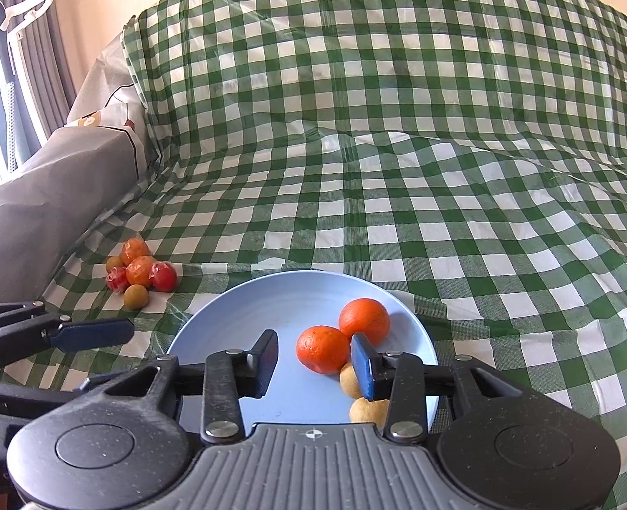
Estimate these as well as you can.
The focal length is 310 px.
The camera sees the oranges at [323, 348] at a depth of 20.8 cm.
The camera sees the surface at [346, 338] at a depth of 21.5 cm.
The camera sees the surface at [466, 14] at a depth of 43.4 cm.
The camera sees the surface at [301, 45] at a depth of 51.0 cm.
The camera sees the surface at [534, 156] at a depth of 44.1 cm.
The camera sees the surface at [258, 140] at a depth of 56.8 cm.
